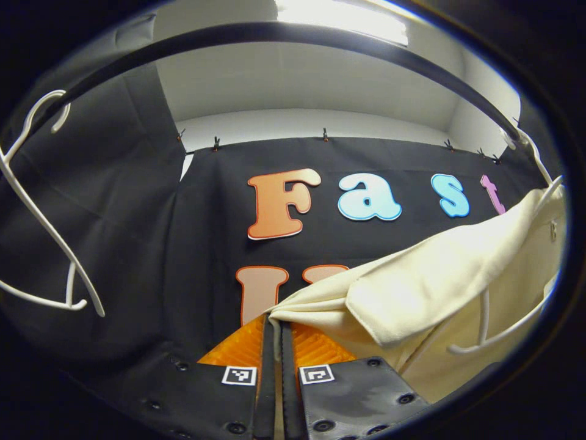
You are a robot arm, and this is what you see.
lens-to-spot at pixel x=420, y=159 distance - 67.3 cm
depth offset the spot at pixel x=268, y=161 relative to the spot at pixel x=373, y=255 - 26.0 cm
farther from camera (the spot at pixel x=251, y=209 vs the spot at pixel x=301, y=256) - the spot at pixel x=251, y=209
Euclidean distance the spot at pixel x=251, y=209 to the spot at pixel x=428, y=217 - 61.4 cm
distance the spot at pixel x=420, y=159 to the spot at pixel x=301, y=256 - 68.6 cm
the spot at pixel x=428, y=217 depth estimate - 54.6 cm
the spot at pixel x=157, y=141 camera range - 59.6 cm
